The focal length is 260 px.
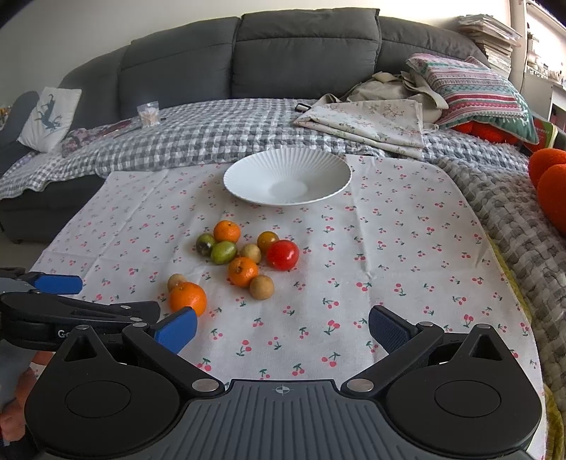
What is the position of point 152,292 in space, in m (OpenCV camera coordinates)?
(-0.164, 0.060, 0.299)

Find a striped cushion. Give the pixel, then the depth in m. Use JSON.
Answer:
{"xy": [477, 88], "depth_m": 0.489}

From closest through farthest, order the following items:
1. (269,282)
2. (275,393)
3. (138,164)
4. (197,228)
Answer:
1. (275,393)
2. (269,282)
3. (197,228)
4. (138,164)

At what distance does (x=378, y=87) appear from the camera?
70.2 cm

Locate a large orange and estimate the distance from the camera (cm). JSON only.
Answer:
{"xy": [186, 299], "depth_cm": 25.3}

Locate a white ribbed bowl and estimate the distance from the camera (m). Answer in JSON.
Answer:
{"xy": [247, 166], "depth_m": 0.480}

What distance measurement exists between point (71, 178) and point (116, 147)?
203 millimetres

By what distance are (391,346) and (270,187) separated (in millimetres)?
397

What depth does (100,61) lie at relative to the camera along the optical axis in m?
0.895

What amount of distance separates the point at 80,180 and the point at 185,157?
379mm

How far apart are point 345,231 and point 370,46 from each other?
2.905 feet

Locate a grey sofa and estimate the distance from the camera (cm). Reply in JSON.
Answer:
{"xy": [300, 53], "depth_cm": 81.7}

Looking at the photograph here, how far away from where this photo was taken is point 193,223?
39.9 centimetres

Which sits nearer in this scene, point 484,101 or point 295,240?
point 295,240

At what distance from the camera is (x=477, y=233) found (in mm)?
314

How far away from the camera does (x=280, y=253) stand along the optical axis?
30.9 cm

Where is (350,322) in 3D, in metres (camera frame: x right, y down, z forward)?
(0.068, 0.079, 0.257)

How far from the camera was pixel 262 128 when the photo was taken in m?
0.579

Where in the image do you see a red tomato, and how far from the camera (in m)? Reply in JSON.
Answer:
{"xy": [283, 255], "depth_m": 0.307}

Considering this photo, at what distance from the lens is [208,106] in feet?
2.810

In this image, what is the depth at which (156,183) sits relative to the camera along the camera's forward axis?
52.9cm

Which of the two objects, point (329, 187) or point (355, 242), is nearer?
point (355, 242)
